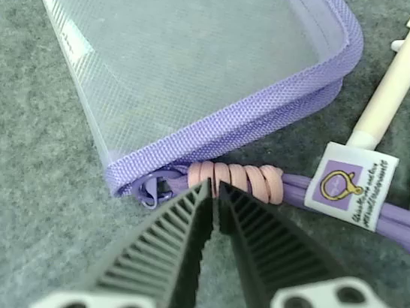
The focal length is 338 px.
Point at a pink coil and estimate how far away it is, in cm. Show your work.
Location: (236, 179)
Edge pixels: (187, 173), (282, 186)
Apparent size = sqrt((282 - 187)**2 + (186 - 173)**2) = 96 px
Physical size ~ 4.1 cm
Depth = focal length * physical size / apparent size = 338 * 4.1 / 96 = 14.4 cm
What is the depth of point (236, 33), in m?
0.177
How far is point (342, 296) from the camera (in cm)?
7.5
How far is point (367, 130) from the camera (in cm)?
14.9
